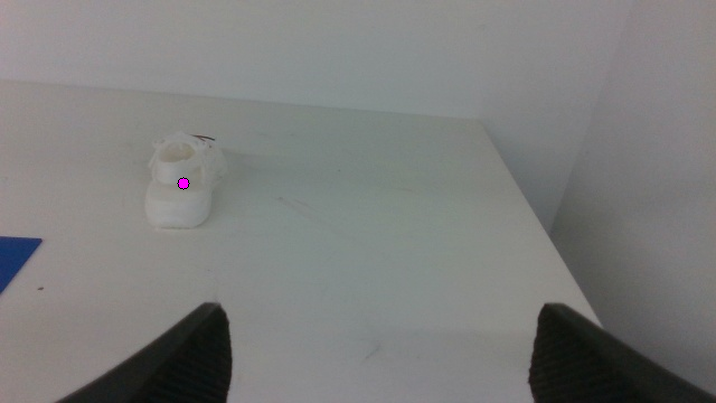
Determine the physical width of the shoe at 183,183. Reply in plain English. The shoe at 183,183 has a width of 5.2 centimetres.
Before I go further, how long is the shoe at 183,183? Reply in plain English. The maximum extent of the shoe at 183,183 is roughly 7.6 centimetres.
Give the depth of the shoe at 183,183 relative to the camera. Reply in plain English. The camera is separated from the shoe at 183,183 by 41.1 centimetres.
